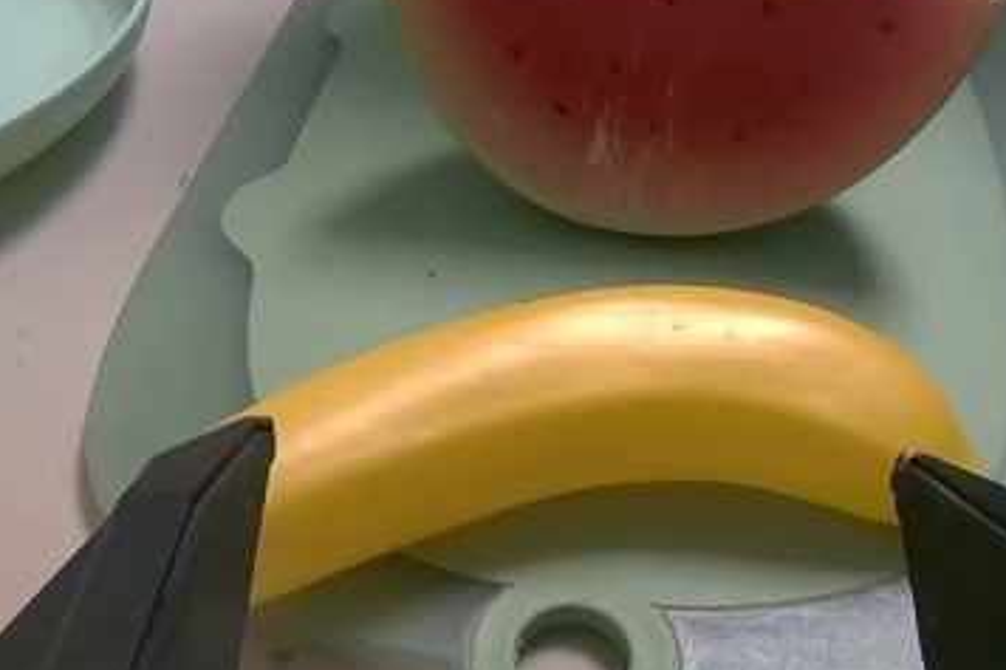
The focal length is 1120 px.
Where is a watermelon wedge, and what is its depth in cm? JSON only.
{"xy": [645, 86], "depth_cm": 23.8}
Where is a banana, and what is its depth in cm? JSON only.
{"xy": [501, 411], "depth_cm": 18.8}
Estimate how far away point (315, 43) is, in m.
0.332
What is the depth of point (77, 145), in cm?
30.0
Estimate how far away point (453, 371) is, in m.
0.190
